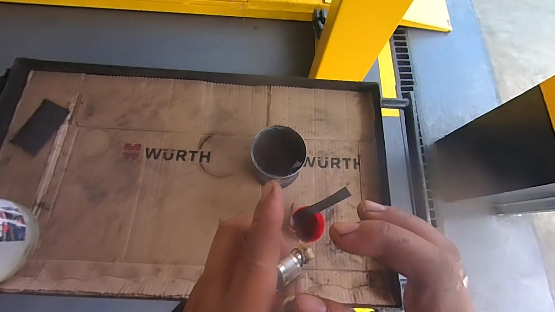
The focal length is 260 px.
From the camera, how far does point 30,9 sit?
5.002ft

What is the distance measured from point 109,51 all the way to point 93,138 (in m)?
1.507

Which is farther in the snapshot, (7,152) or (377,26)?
(377,26)

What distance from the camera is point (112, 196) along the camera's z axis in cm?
51.3

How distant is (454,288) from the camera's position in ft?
0.370

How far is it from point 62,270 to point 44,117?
0.319m

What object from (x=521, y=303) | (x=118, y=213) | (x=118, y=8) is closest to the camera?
(x=118, y=213)

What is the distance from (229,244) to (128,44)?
1.950m

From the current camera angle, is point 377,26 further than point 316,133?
Yes

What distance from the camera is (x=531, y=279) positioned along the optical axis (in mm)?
1250

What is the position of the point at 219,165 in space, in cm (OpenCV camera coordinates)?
(-12.3, 2.0, 54.4)

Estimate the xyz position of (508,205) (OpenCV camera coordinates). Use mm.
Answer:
(1086, 235, 1205)

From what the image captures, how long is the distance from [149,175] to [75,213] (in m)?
0.149

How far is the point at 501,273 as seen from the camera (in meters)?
1.268

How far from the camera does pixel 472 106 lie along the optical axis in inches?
58.40

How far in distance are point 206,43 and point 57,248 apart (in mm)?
1486

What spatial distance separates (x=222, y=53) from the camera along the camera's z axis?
169.4 centimetres

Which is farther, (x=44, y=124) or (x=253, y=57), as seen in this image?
(x=253, y=57)

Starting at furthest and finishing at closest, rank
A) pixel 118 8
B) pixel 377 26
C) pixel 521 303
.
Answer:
pixel 118 8, pixel 521 303, pixel 377 26

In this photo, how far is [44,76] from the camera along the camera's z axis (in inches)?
22.19

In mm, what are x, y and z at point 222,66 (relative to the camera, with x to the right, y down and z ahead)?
(-377, -610, 1747)

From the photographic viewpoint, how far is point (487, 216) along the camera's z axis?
4.185ft

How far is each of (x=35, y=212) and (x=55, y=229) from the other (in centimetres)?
4.9
